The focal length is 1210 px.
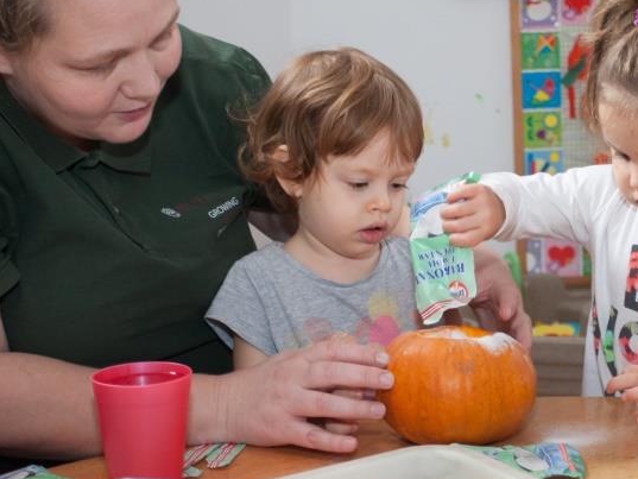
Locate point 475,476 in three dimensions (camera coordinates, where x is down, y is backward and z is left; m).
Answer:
(0.22, -1.10, -0.14)

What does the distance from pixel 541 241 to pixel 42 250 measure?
189cm

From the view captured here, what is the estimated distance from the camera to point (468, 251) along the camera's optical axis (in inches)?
57.9

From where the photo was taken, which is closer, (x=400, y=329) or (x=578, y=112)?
(x=400, y=329)

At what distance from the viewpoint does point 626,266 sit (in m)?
1.59

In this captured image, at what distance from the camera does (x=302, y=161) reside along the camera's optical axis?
1519 millimetres

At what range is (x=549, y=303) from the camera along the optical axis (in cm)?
298

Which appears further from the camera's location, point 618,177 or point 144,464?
point 618,177

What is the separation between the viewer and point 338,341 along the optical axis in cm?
128

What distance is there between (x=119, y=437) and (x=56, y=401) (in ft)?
0.65

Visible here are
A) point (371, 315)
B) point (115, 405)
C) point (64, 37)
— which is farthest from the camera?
point (371, 315)

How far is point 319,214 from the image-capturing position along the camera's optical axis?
1.54 m

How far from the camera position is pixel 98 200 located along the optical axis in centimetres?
148

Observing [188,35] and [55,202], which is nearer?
[55,202]

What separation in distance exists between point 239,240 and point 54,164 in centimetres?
29

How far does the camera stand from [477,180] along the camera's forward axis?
1590mm

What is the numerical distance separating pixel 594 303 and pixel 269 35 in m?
1.58

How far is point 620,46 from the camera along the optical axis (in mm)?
1465

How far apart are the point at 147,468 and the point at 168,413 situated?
59 mm

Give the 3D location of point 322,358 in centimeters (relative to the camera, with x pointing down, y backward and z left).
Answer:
(12, -125, 0)

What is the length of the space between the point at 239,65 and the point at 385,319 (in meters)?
0.43

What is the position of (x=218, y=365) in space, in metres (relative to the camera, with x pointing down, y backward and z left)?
(0.17, -1.63, 0.13)

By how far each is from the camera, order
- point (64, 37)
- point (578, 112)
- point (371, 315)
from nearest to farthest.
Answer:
point (64, 37) → point (371, 315) → point (578, 112)
